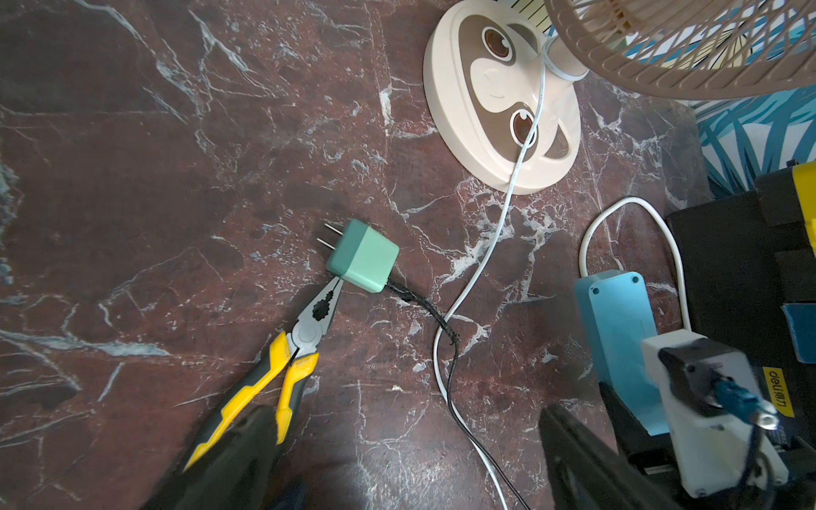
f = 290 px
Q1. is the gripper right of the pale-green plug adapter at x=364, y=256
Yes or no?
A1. Yes

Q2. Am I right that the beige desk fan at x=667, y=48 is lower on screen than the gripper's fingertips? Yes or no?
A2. No

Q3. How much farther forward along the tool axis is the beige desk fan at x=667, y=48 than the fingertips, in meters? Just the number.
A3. 0.148

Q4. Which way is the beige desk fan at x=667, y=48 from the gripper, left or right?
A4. right

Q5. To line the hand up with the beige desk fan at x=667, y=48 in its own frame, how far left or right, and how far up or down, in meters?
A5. right 0.160, up 0.114

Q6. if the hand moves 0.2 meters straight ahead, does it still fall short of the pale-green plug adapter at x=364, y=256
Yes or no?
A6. No

